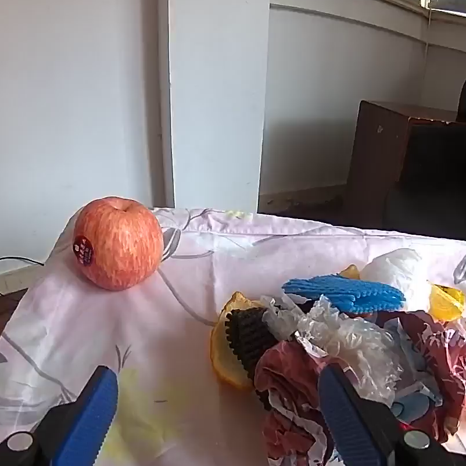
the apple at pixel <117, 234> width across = 77 mm.
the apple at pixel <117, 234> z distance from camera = 277 mm.
